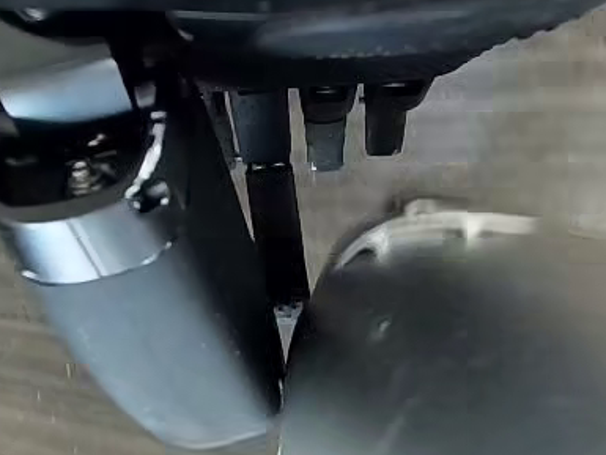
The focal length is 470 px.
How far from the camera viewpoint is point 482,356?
0.07 metres

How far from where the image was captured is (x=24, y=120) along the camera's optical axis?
0.194 feet

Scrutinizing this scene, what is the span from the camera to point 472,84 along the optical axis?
619 mm

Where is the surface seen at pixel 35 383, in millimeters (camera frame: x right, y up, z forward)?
(-490, -285, 850)

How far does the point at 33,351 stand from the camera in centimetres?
84.7

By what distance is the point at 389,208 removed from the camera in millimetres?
656

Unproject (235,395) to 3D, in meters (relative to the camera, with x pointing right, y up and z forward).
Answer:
(-0.014, -0.033, 0.095)

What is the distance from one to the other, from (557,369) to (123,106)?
67 millimetres

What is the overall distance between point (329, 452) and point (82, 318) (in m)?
0.04

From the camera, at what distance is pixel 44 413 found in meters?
0.85

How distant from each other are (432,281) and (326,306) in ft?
0.07

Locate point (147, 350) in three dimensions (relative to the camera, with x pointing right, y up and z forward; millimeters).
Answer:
(-26, -20, 77)

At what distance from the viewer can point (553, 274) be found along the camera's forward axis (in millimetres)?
82

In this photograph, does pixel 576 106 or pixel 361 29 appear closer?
pixel 361 29

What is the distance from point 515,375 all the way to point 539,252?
1.26 inches

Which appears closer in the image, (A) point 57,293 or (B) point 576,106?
(A) point 57,293

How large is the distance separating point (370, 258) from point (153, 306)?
47 mm

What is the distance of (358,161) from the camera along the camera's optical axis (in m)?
0.67

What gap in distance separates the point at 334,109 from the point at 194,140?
81 mm

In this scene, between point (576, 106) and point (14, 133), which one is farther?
point (576, 106)

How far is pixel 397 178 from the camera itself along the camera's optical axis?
65.0 cm

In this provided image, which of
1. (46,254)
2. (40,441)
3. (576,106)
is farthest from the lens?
(40,441)

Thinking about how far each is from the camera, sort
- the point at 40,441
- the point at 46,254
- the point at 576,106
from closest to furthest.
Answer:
the point at 46,254, the point at 576,106, the point at 40,441
